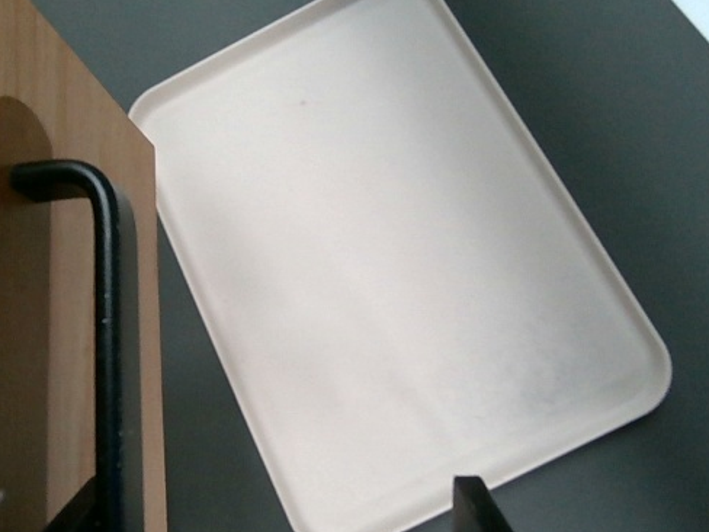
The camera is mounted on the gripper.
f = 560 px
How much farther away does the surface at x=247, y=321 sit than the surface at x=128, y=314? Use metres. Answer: 0.271m
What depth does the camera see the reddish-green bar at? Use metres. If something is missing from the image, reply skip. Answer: skip
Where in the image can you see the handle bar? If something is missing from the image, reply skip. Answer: x=108, y=380
